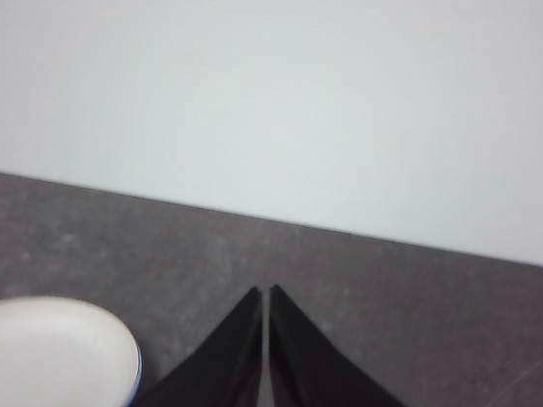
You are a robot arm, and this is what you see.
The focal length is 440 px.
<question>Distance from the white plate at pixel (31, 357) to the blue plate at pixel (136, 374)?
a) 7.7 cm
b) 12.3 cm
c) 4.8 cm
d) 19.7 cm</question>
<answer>b</answer>
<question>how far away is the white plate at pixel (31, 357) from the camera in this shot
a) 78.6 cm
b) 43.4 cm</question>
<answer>b</answer>
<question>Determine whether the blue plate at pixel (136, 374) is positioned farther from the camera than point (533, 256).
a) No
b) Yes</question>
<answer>a</answer>
